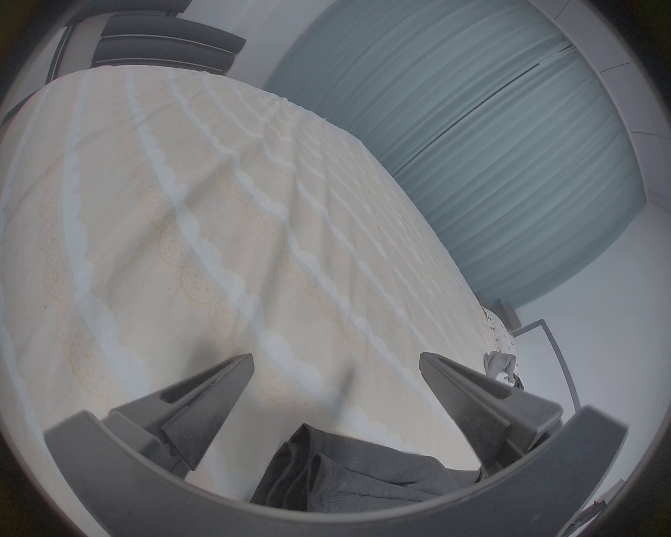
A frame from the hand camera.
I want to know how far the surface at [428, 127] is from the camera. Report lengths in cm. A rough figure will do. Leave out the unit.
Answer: 101
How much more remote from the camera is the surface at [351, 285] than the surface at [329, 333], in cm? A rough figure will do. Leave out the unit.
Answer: 5
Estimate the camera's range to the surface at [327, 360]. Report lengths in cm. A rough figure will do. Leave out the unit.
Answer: 13
